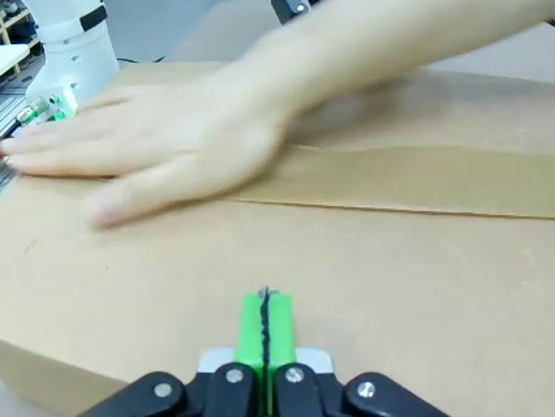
Input: From the tape strip near (448, 180), how far is point (317, 373)?
Output: 14.4 cm.
Input: Please report the distance between the lens and the tape strip near (448, 180).
Output: 22.2 cm.
Input: Camera-to-point (357, 338) range?
Output: 15.5 cm.
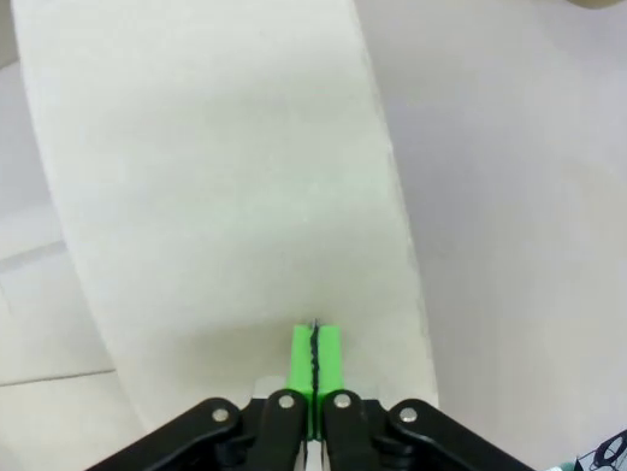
Input: From point (31, 78), how far is point (40, 6)?
Output: 3.0 cm.
Input: Please report the distance between the lens and point (54, 112).
Output: 13.8 cm.
Input: Camera-to-point (40, 6) range?
Output: 12.8 cm.
